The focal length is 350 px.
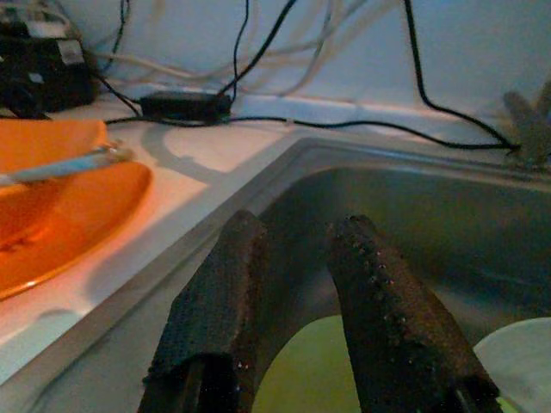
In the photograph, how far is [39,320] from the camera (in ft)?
0.620

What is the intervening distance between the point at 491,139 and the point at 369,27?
20.0cm

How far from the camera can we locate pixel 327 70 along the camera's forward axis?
0.466 meters

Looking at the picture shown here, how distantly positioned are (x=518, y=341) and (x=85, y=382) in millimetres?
357

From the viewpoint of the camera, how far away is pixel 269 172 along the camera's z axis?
371mm

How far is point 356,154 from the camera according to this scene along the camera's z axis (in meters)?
0.415

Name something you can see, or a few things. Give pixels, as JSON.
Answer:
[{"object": "green plate", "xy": [314, 365]}]

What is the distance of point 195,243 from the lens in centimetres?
25.2

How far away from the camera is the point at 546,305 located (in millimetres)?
383

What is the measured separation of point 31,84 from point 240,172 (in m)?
0.423

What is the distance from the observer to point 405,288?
0.066 meters

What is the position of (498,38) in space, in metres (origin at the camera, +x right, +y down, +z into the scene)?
(0.240, -0.175, 0.368)

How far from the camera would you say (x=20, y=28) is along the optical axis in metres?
0.542

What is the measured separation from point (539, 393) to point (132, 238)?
370 mm

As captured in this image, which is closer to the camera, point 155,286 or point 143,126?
point 155,286

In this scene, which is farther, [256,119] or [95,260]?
[256,119]

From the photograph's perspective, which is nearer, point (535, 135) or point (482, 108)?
point (535, 135)

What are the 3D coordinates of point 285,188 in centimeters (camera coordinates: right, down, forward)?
(1.0, -1.3, 34.6)
